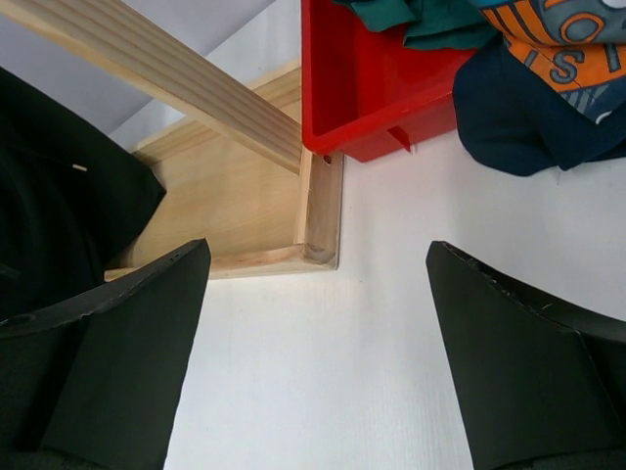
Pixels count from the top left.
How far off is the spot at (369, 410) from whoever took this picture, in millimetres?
Approximately 330 mm.
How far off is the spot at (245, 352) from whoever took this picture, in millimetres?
Approximately 445 mm.
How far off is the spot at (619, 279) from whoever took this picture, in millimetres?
Approximately 253 mm.
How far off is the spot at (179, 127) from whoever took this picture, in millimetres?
Approximately 605 mm.
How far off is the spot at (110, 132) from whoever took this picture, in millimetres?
Approximately 823 mm.
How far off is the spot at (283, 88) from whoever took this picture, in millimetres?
Approximately 471 mm.
